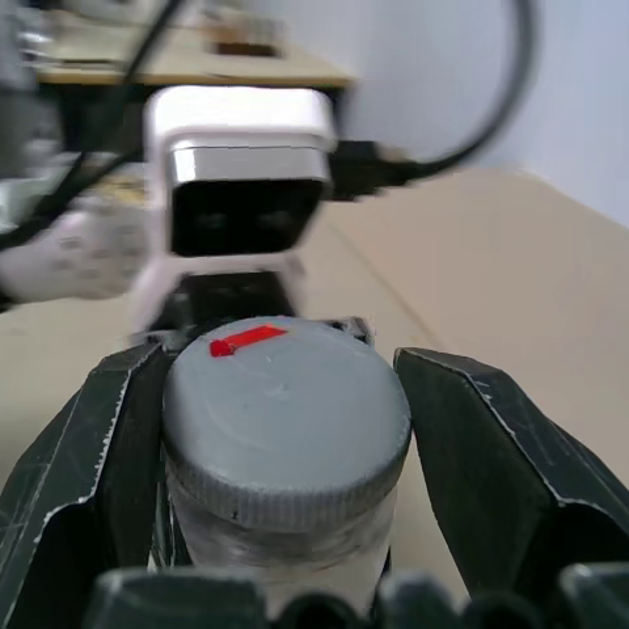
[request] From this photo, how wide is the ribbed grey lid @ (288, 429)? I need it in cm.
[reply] 4.3 centimetres
